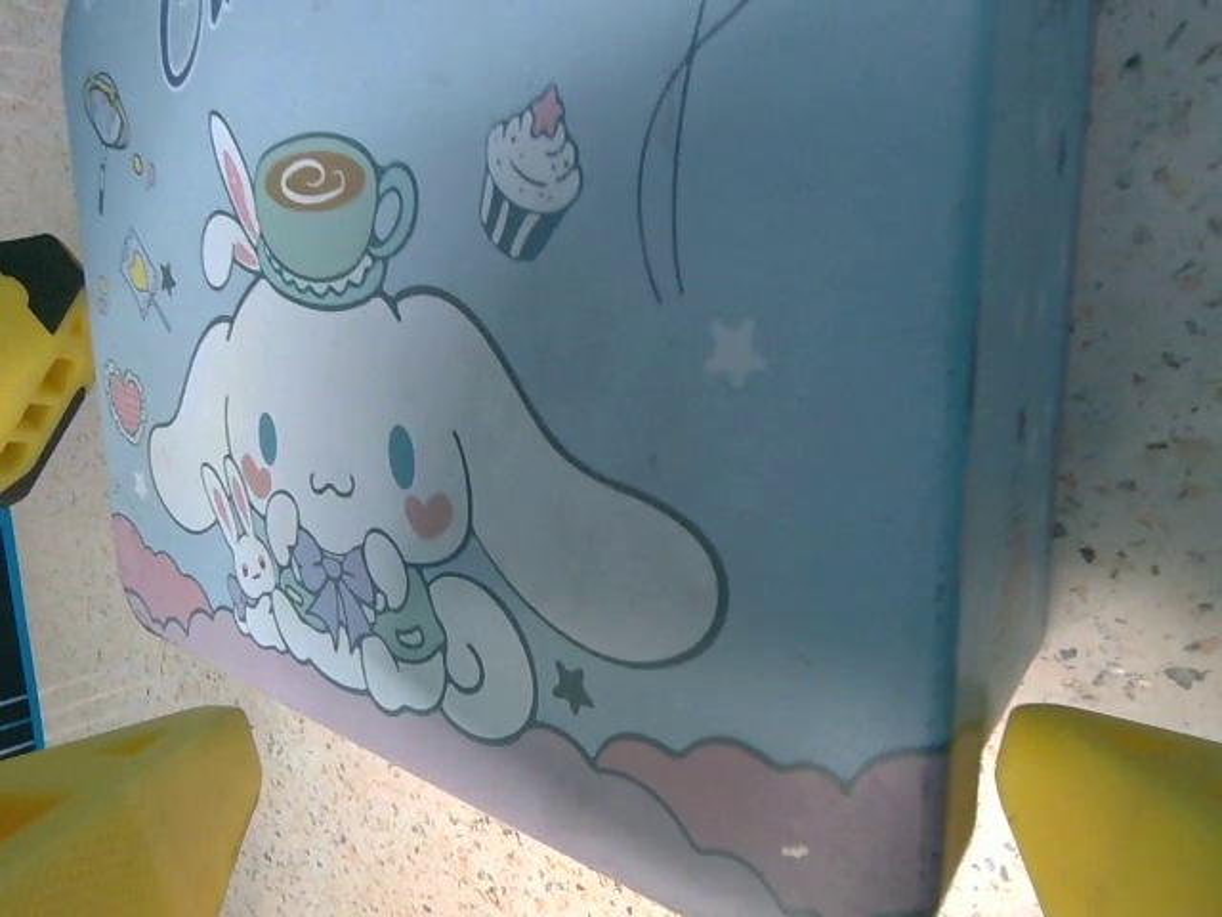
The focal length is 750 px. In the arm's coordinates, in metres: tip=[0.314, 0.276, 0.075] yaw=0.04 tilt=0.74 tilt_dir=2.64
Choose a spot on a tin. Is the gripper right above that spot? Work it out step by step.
Tin: pixel (764, 287)
Where the gripper would land: (624, 743)
Offset right in the picture ~ 0.024 m
Offset up in the picture ~ 0.053 m
Picture right, in the arm's axes = (cos(yaw), sin(yaw)) = (cos(0.04), sin(0.04)) = (0.999, 0.040)
Picture up, in the arm's axes = (-sin(yaw), cos(yaw)) = (-0.040, 0.999)
Move = offset right * picture right + offset up * picture up = 0.024 * (0.999, 0.040) + 0.053 * (-0.040, 0.999) = (0.022, 0.054) m
Goal = tip + move = (0.314, 0.276) + (0.022, 0.054) = (0.336, 0.330) m
Length of the move = sqrt(0.022**2 + 0.054**2) = 0.058 m
Lined up (within 0.02 m)? 0.058 >= 0.02, so no
